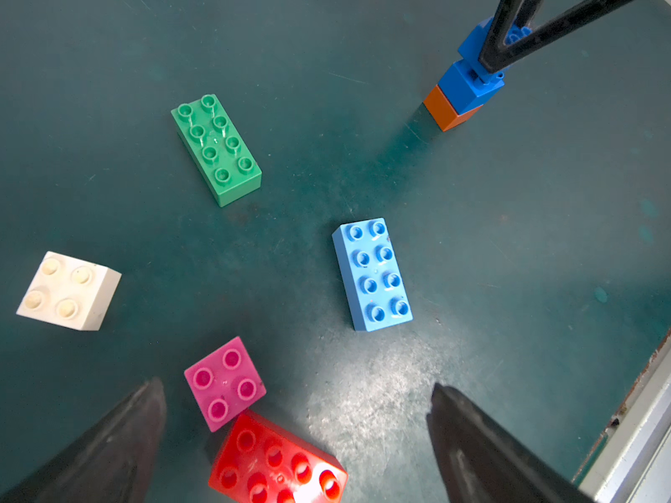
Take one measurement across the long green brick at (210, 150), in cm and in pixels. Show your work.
Physical size ≈ 3.1 cm
Opposite edges: (194, 160), (239, 135)
Apparent size = sqrt((239 - 194)^2 + (160 - 135)^2) = 51 px
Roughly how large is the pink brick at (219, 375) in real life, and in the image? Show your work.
Physical size ≈ 3.1 cm
Opposite edges: (207, 356), (242, 411)
Apparent size = sqrt((242 - 207)^2 + (411 - 356)^2) = 65 px
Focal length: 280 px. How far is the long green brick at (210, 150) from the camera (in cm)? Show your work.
Distance = focal length * physical size / apparent size = 280 * 3.1 / 51 = 17.0 cm
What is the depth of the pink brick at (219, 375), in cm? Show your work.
Distance = focal length * physical size / apparent size = 280 * 3.1 / 65 = 13.4 cm
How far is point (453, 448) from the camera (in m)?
0.083
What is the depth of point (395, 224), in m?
0.204
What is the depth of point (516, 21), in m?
0.173
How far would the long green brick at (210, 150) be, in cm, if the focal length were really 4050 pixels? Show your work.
Distance = focal length * physical size / apparent size = 4050 * 3.1 / 51 = 246.2 cm
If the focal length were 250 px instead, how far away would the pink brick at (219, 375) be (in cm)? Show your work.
Distance = focal length * physical size / apparent size = 250 * 3.1 / 65 = 11.9 cm
